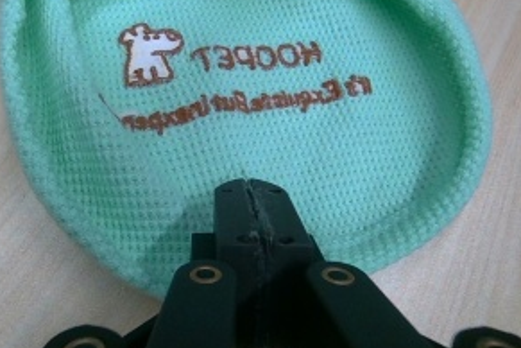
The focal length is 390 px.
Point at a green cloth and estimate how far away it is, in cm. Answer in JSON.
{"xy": [183, 87], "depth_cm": 12.4}
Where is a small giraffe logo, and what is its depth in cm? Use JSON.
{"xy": [151, 43], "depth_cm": 12.8}
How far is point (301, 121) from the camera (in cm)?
12.5
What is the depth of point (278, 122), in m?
0.124
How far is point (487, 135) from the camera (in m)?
0.128
